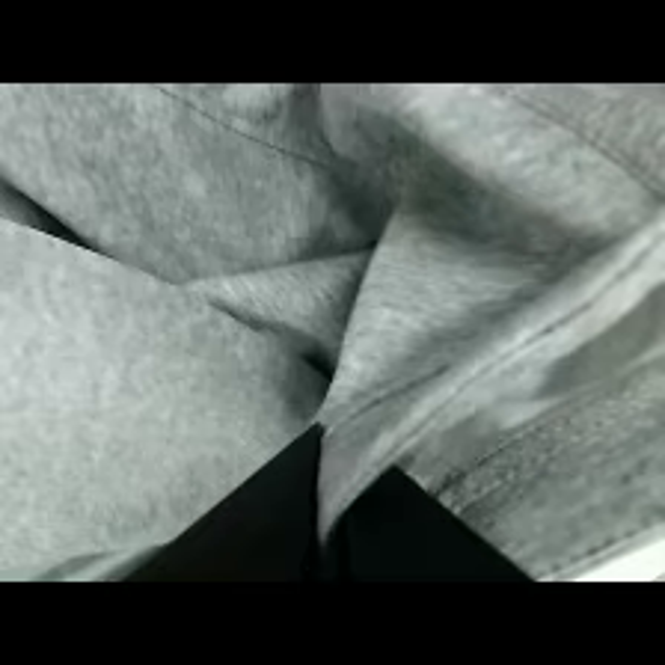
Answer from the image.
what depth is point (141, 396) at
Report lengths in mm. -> Around 280mm.
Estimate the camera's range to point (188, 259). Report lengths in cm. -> Its depth is about 27.5cm.
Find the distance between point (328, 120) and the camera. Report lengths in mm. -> I'd estimate 271mm.
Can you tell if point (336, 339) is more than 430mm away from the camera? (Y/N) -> N
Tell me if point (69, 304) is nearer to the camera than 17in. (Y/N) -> Y
